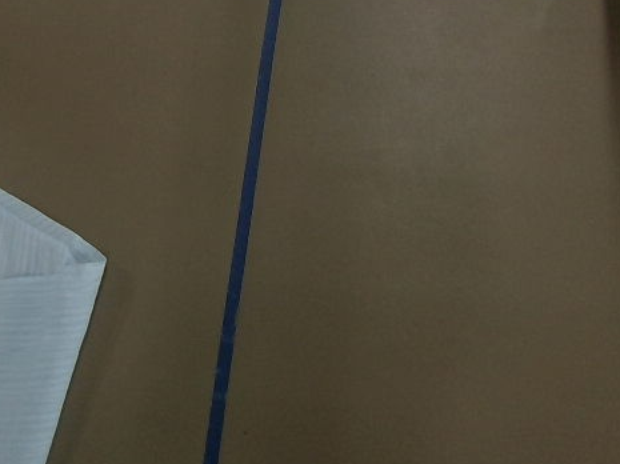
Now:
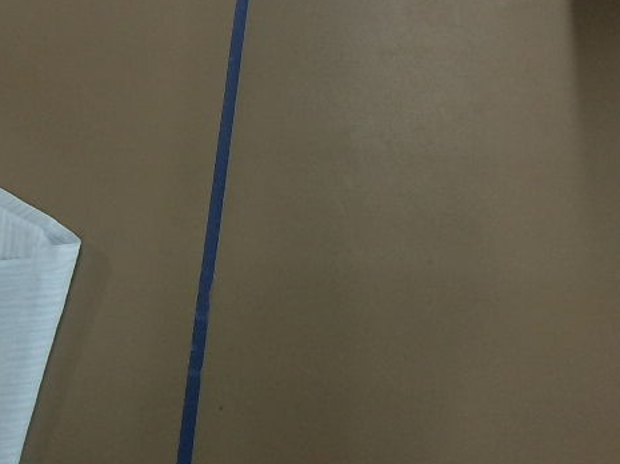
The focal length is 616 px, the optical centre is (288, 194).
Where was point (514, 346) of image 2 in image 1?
[545, 378]
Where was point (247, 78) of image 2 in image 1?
[276, 96]
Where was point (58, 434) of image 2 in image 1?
[80, 455]
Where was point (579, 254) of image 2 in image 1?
[612, 285]
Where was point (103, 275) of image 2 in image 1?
[128, 294]
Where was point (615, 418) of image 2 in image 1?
out of view
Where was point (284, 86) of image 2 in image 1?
[314, 106]
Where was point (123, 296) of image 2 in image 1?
[148, 316]
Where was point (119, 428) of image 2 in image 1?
[142, 451]
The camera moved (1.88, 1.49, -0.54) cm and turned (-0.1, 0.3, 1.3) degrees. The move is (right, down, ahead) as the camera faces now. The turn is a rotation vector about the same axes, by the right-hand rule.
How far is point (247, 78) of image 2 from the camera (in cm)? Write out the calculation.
Same point in image 1: (276, 96)
Lens distortion: small
With the camera's turn undone = (276, 96) rotated by (0.1, -0.3, -1.3) degrees = (271, 95)
Parallax in x = 271 - 247 = 24 px
Pixels from centre = 271 - 288 = -17 px
Depth = (focal length * move right - pixels from centre * move ahead) / parallax = (616 * 1.88 - (-17) * (-0.54)) / 24 = (1158.08 - 9.18) / 24 = 1148.9 / 24 = 47.9 cm
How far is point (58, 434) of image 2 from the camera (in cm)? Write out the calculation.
Same point in image 1: (80, 455)
Lens distortion: small
With the camera's turn undone = (80, 455) rotated by (0.1, -0.3, -1.3) degrees = (83, 459)
Parallax in x = 83 - 58 = 25 px
Pixels from centre = 83 - 288 = -205 px
Depth = (focal length * move right - pixels from centre * move ahead) / parallax = (616 * 1.88 - (-205) * (-0.54)) / 25 = (1158.08 - 110.7) / 25 = 1047.38 / 25 = 41.9 cm
